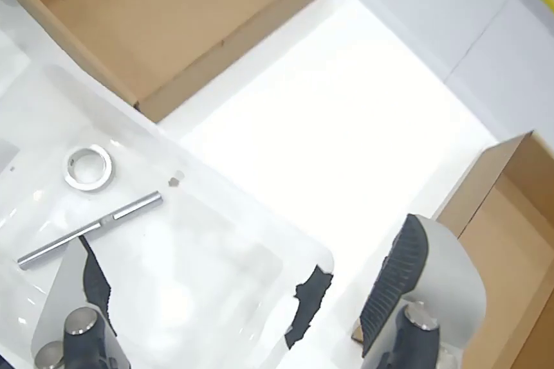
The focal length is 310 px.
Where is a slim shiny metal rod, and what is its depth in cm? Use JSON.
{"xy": [151, 200], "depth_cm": 32.7}
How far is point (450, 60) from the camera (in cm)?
122.2
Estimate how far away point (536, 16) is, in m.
1.343
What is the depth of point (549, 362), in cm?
34.1
